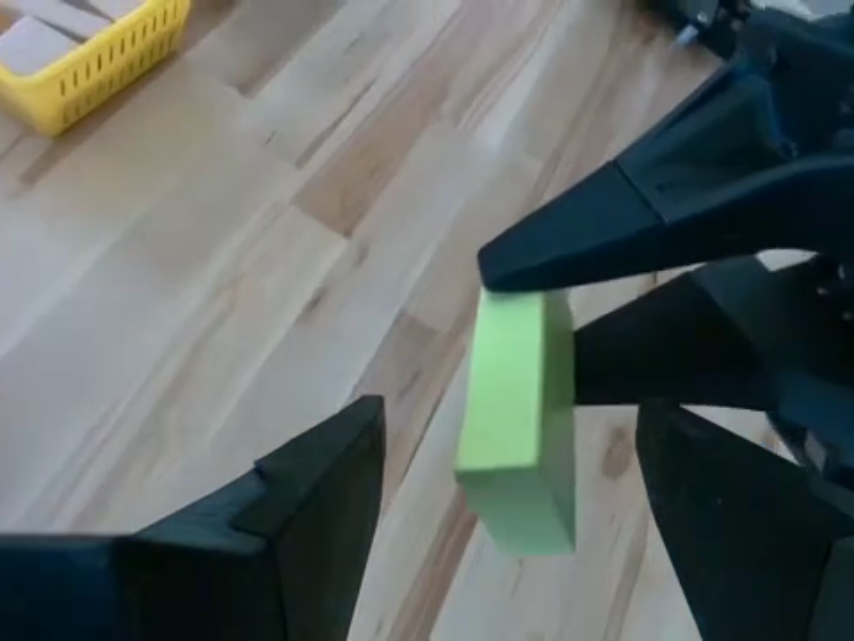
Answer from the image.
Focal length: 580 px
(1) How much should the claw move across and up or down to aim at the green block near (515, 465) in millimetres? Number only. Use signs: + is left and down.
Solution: +2, +6
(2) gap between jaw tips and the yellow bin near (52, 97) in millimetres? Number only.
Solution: 272
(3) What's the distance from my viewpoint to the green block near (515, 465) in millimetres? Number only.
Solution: 108
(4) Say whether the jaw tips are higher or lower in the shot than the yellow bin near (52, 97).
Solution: lower
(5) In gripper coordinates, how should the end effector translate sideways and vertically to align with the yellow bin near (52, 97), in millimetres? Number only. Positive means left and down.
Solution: +197, -64
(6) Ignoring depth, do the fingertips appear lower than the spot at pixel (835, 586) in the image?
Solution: no
